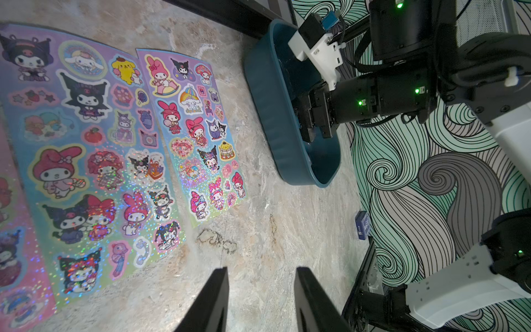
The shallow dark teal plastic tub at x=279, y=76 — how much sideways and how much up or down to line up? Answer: right by 2.3 cm, then up by 7.9 cm
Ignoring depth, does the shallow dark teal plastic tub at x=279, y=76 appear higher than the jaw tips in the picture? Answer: yes
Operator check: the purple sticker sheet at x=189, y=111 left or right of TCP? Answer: left
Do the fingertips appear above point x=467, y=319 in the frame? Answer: yes
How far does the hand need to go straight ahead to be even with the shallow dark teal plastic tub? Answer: approximately 21.6 cm
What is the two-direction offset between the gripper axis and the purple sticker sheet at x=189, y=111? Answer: left by 8.0 cm, then up by 4.9 cm
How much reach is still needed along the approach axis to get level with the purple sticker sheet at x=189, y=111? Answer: approximately 14.7 cm
